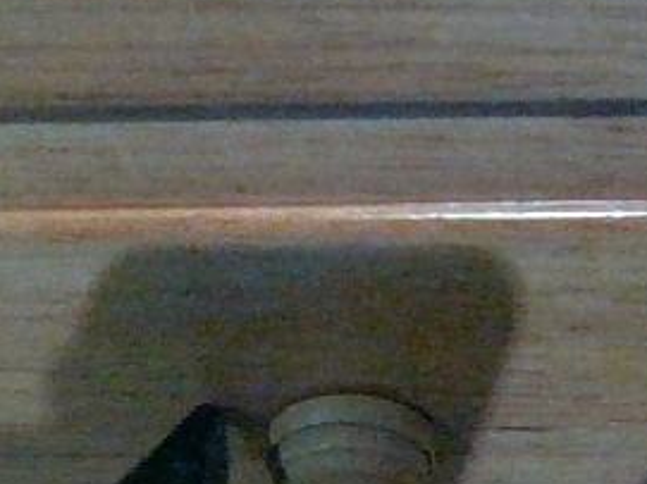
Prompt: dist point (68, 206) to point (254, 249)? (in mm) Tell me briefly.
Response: The vector from point (68, 206) to point (254, 249) has a length of 16 millimetres.

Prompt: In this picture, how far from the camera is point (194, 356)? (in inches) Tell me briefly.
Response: The distance from the camera to point (194, 356) is 3.7 inches.

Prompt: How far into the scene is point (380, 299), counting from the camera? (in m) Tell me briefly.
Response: The camera is separated from point (380, 299) by 0.087 metres.

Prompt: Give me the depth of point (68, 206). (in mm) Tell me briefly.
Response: The z-distance from the camera to point (68, 206) is 81 millimetres.

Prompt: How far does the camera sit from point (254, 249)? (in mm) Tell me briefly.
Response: Along the camera's viewing axis, point (254, 249) is 84 millimetres out.

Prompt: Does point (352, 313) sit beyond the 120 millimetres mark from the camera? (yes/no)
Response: no

